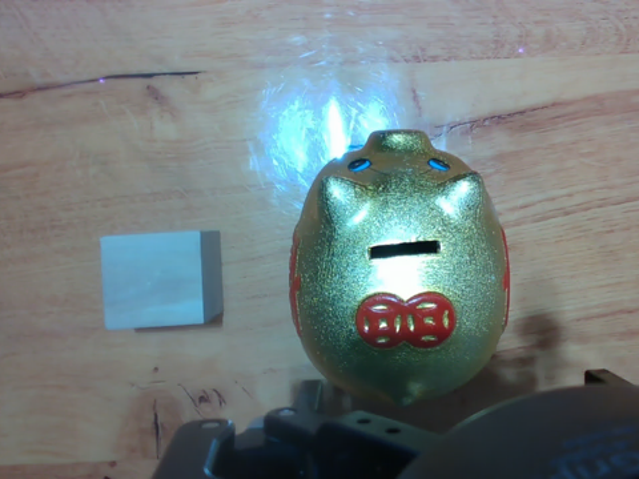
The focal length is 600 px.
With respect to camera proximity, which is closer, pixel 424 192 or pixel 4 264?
pixel 424 192

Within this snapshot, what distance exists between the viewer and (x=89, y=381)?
437 mm

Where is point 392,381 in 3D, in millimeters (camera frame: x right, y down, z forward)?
(39, 76, 320)

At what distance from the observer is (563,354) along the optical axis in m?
0.42

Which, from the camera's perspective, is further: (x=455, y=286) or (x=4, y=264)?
(x=4, y=264)

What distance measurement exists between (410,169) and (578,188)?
0.16m

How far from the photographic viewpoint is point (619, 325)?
42.0cm

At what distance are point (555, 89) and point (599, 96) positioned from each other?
3.1 cm

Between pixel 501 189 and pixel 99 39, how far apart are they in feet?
0.99

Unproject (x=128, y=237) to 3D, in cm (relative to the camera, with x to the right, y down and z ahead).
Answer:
(-11.6, -0.1, 37.3)

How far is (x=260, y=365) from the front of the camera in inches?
16.99

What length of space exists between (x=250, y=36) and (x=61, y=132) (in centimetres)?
14.9

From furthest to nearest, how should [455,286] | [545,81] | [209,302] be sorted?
[545,81]
[209,302]
[455,286]

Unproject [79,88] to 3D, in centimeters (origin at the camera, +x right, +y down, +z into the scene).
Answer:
(-16.8, -10.6, 43.2)

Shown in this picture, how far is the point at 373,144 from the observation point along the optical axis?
35.6 centimetres

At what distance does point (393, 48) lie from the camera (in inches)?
16.60

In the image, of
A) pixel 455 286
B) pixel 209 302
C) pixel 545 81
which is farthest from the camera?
pixel 545 81

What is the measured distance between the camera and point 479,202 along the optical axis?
317 mm

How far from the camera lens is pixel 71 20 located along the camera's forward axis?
43.2cm

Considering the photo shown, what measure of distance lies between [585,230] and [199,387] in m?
0.30

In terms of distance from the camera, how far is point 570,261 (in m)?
0.42

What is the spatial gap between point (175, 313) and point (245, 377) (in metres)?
0.09
